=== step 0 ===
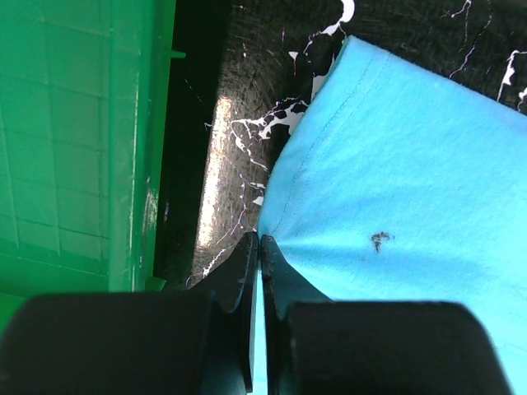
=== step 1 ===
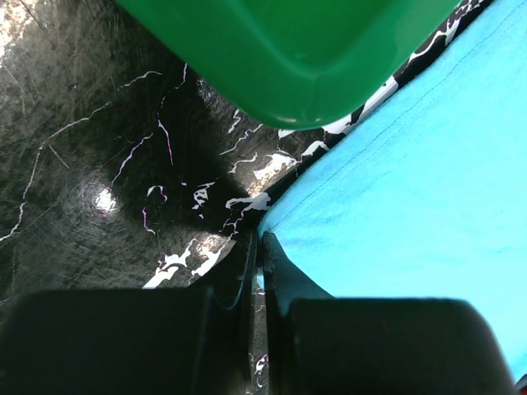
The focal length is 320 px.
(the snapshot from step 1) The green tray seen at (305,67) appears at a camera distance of 5.3 cm.
